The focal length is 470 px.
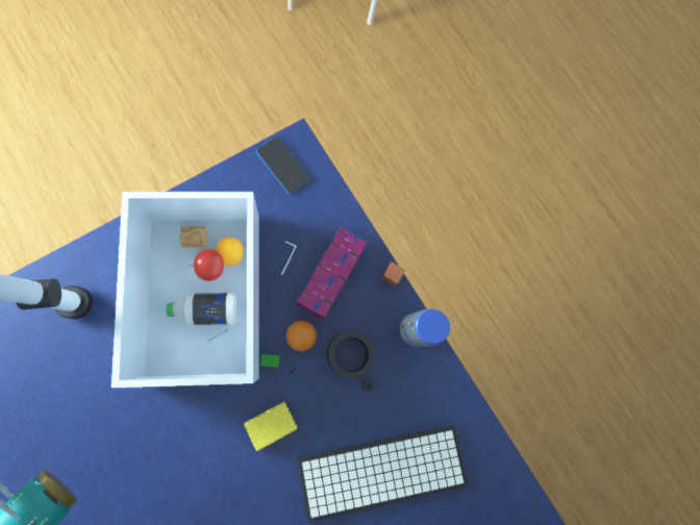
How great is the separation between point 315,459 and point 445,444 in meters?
0.29

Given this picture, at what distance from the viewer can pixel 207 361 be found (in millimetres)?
1043

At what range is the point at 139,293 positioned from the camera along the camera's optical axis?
983mm

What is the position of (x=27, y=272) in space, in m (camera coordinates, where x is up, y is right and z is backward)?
(-0.022, -0.731, -1.031)

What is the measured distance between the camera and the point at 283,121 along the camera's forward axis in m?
2.11

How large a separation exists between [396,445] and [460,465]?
150 millimetres

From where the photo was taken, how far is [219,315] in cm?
100.2

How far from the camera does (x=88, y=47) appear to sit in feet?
6.75

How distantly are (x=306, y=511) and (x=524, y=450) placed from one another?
127.4 cm

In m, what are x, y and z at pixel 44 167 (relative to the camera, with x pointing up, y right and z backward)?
(0.404, -1.297, -1.934)

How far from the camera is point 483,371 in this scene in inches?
79.02

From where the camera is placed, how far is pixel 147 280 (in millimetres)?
1043

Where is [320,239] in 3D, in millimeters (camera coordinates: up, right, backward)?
(56, -73, -1132)

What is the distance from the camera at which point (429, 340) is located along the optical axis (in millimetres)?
975

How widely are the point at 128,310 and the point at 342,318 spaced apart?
0.46 m

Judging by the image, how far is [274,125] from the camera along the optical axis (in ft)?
6.88
